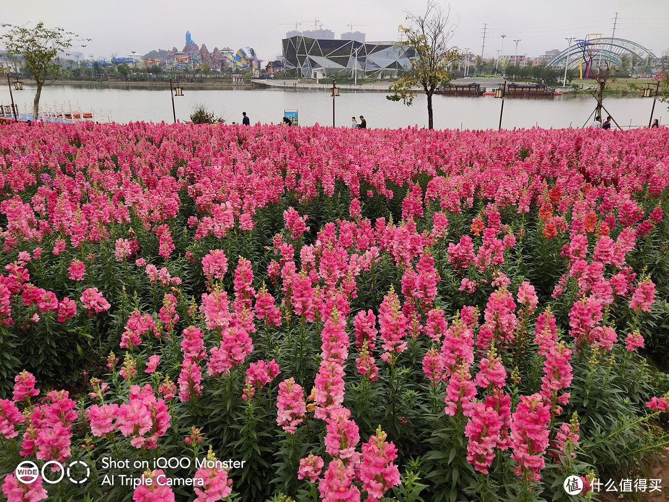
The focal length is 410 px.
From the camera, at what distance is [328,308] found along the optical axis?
3.88 metres

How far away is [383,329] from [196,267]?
14.5ft

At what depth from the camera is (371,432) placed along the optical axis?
3.58 meters

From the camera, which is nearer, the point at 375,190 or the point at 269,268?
the point at 269,268

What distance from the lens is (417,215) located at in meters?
8.05

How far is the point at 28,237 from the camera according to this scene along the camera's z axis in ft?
22.1

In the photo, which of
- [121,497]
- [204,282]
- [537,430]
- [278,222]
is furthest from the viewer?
[278,222]

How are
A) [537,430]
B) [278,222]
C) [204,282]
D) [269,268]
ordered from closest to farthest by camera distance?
[537,430]
[269,268]
[204,282]
[278,222]

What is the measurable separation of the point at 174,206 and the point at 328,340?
578 centimetres

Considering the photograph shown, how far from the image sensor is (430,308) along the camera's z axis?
487 cm

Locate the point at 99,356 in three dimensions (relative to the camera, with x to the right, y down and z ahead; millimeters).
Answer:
(-3250, 1452, 5727)

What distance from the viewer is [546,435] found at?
2.62 m

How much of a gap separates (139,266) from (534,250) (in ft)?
21.9

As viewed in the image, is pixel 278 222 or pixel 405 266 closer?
pixel 405 266

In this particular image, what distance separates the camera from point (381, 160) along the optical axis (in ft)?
33.8

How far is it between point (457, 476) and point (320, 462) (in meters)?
1.03

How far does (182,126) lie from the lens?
1855 centimetres

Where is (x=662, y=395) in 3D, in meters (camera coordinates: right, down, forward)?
(3.98, 1.75, 5.02)

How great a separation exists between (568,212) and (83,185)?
10.5 meters

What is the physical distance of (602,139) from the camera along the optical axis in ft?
51.1

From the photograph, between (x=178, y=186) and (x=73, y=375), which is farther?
(x=178, y=186)

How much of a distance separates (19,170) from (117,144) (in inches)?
191

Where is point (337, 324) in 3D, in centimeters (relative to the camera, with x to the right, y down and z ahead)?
(2, 56, 316)
